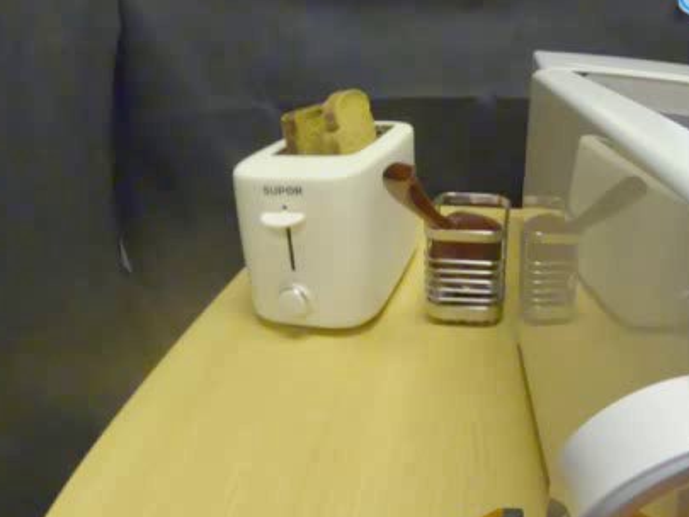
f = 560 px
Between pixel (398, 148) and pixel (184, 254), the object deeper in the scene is pixel (184, 254).
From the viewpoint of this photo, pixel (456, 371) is 46 cm away.
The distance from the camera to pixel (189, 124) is 89 cm.
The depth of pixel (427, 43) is 80 cm.
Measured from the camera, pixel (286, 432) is 41 cm away.
